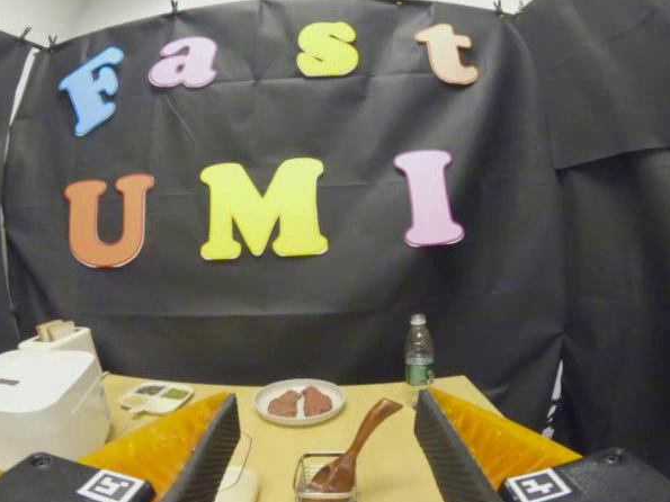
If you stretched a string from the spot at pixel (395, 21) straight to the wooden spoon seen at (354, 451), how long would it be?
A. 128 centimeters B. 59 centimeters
A.
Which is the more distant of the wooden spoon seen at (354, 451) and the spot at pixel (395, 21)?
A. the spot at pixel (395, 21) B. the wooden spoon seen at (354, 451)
A.
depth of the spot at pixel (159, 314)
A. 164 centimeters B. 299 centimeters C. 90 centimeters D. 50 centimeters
C.
